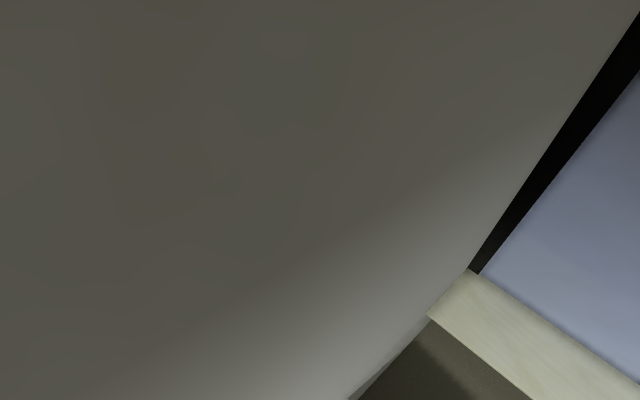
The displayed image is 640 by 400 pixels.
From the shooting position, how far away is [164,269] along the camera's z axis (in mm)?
114

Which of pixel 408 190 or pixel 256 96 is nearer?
pixel 256 96

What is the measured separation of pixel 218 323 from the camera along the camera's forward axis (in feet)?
0.54

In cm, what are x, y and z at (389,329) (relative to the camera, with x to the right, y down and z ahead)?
(14.2, 26.4, 69.4)

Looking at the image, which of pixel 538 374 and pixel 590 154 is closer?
pixel 590 154

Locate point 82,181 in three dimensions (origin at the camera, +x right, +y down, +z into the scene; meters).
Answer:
(-0.053, -0.004, 0.077)

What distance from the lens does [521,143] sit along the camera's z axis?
421 mm

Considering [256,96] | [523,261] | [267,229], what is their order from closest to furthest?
[256,96] < [267,229] < [523,261]

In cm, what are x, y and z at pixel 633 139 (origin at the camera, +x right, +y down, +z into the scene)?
(48.6, -9.4, 52.8)

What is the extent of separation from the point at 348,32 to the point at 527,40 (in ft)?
0.56

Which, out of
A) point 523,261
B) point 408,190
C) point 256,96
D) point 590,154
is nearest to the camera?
point 256,96

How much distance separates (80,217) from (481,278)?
1.23 m

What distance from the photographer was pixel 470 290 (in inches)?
43.81

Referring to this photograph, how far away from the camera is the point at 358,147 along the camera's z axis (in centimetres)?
15.2

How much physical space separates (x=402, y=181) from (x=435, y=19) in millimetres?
103

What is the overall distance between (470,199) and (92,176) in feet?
1.36

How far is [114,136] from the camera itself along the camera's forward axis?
0.07 m

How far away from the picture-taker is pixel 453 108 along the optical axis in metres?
0.20

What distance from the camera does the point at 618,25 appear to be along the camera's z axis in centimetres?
38.3

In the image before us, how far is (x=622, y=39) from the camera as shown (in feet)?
1.47

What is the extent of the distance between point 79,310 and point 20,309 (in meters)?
0.01

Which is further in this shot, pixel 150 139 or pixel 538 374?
pixel 538 374

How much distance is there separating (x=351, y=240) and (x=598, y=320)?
99.3 centimetres
